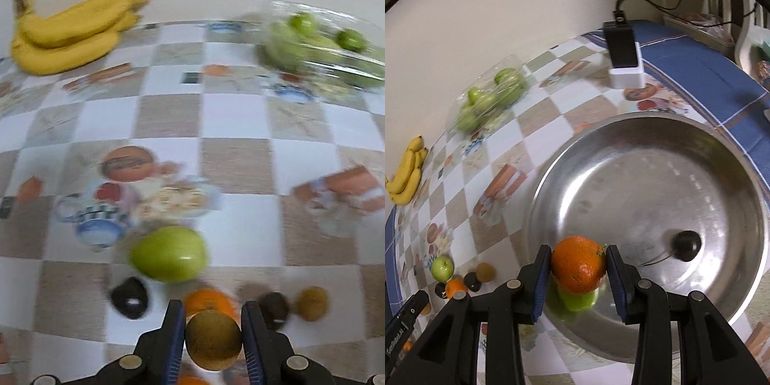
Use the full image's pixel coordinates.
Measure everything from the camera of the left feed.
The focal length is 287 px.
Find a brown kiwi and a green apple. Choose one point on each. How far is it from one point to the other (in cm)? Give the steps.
Brown kiwi: pixel (213, 340), depth ≈ 10.2 cm
Green apple: pixel (168, 253), depth ≈ 18.0 cm
Difference in the image plane ≈ 3.9 cm
Depth difference = 18.0 - 10.2 = 7.8 cm
Total distance = √(difference in the image plane² + depth difference²) = √(3.9² + 7.8²) = 8.7 cm
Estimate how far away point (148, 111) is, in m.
0.268
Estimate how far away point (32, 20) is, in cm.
25.2
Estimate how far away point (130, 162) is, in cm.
24.4
